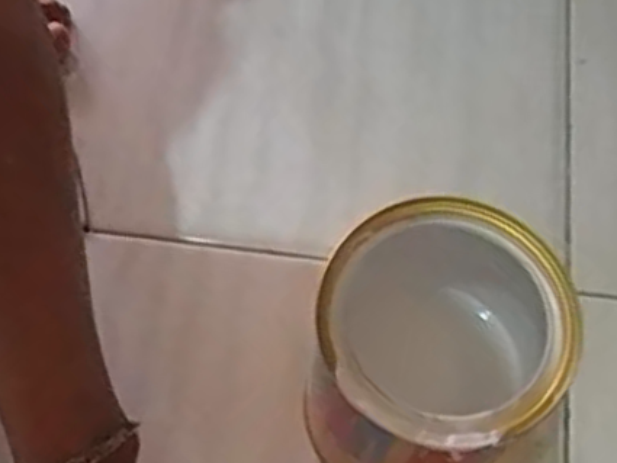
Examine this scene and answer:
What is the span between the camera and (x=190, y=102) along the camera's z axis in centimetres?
58.0

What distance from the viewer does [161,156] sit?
0.562 meters

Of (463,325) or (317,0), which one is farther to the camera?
(317,0)

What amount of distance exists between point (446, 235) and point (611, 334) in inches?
5.54

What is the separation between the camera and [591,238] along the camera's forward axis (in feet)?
1.803

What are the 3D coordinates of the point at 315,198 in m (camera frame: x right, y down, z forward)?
(0.004, -0.020, 0.552)

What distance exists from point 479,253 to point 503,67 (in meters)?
0.184

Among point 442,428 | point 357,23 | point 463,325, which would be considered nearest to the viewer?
point 442,428

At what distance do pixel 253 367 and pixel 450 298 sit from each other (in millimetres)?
121

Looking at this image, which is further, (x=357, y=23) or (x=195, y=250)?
(x=357, y=23)

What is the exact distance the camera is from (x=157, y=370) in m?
0.510

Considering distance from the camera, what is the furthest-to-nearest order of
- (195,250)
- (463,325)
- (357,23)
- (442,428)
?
(357,23)
(195,250)
(463,325)
(442,428)

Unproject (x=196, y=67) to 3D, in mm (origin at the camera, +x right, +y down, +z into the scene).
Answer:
(-71, -104, 589)

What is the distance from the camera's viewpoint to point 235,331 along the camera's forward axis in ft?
1.702

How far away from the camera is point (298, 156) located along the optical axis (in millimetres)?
562

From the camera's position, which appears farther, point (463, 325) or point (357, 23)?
point (357, 23)

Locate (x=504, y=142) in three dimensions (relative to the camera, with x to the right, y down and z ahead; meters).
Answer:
(0.123, -0.055, 0.576)

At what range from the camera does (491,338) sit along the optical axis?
0.465 m

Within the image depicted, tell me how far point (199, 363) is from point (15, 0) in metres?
0.234

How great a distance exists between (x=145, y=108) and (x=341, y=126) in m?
0.122

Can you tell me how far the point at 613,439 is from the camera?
497 mm

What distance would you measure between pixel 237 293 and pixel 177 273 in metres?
0.037

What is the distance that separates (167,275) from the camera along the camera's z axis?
532 millimetres
